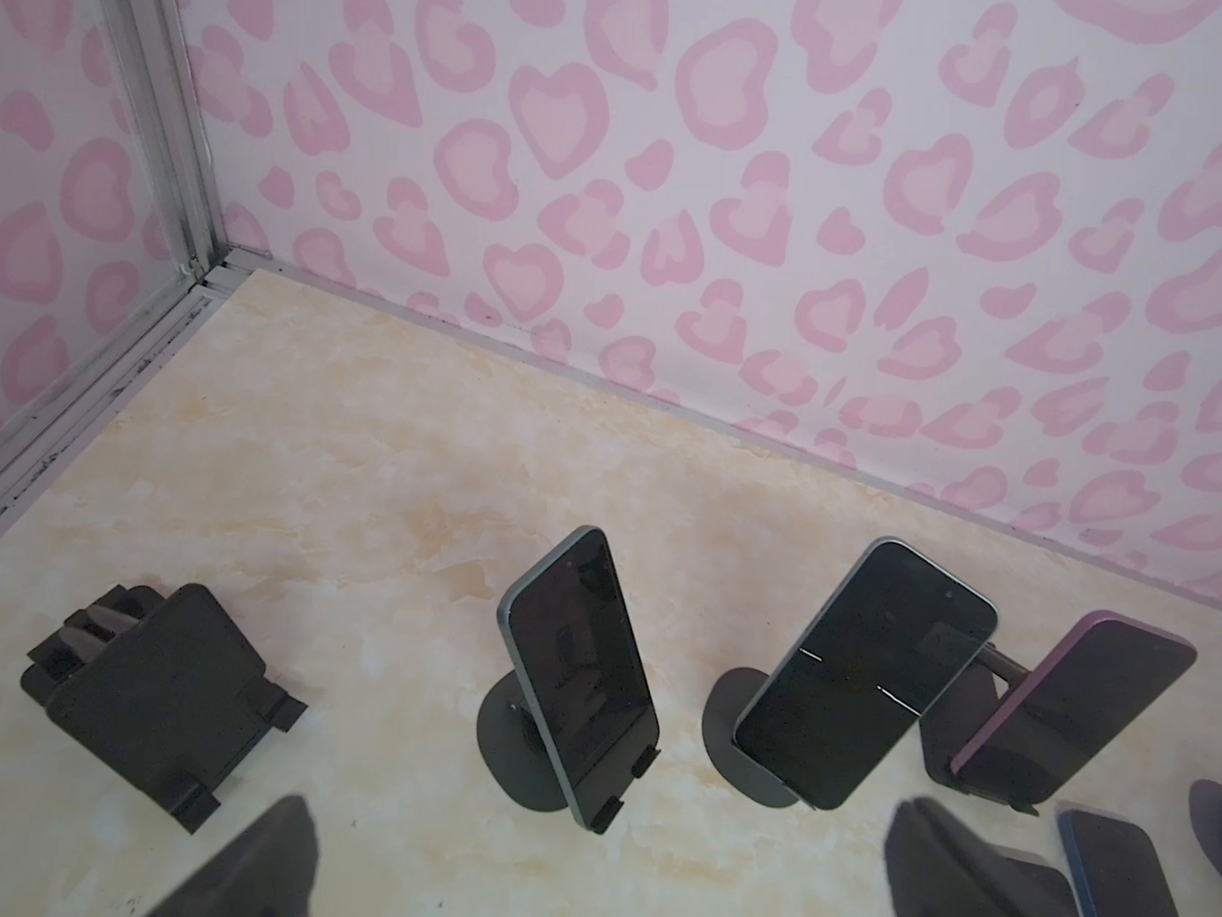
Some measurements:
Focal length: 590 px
What's the camera's distance to the phone at (x=902, y=623)? Measure in millimetres. Use a full sentence.
The phone at (x=902, y=623) is at a depth of 310 mm.
What's the camera's distance to the round stand at (x=509, y=738)? Measure in millimetres. Use a full sentence.
The round stand at (x=509, y=738) is at a depth of 361 mm.
How far does the phone at (x=902, y=623) extend at its longest? Measure in millimetres. Use a full sentence.
The estimated length of the phone at (x=902, y=623) is 146 mm.
